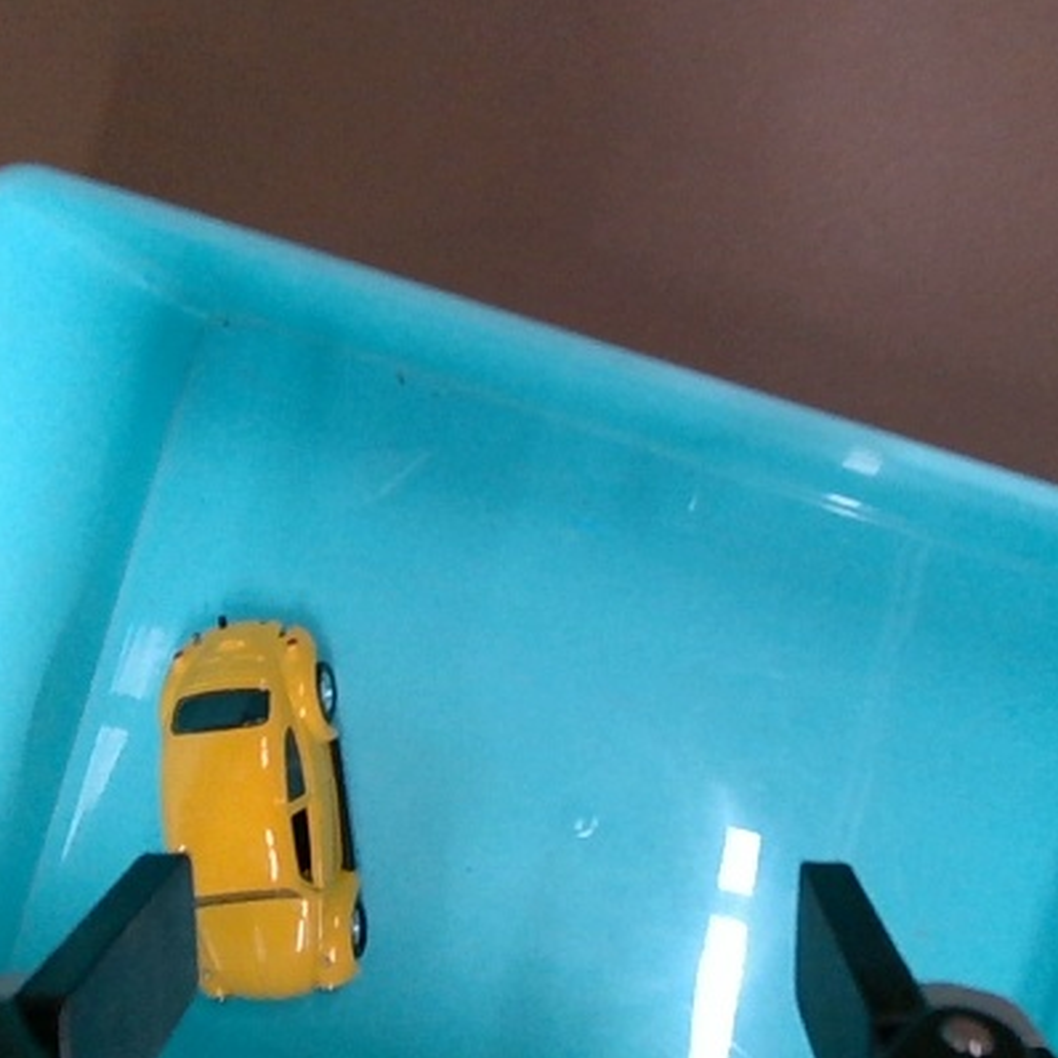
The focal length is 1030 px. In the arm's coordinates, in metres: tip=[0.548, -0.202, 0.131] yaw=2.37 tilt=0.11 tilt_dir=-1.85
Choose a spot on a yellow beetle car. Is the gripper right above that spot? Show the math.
Yellow beetle car: at (251, 777)
Going straight down, the gripper lands at: (554, 703)
Gap right in the picture: about -0.079 m
Gap up in the picture: about -0.014 m
Picture right, in the arm's axes = (cos(yaw), sin(yaw)) = (cos(2.37), sin(2.37)) = (-0.717, 0.697)
Picture up, in the arm's axes = (-sin(yaw), cos(yaw)) = (-0.697, -0.717)
Move = gap right * picture right + gap up * picture up = -0.079 * (-0.717, 0.697) + (-0.014) * (-0.697, -0.717) = (0.066, -0.045) m
Goal = tip + move = (0.548, -0.202) + (0.066, -0.045) = (0.614, -0.247) m
Distance to move = sqrt(0.066^2 + (-0.045)^2) = 0.080 m
Lined up (within 0.02 m)? 0.080 >= 0.02, so no
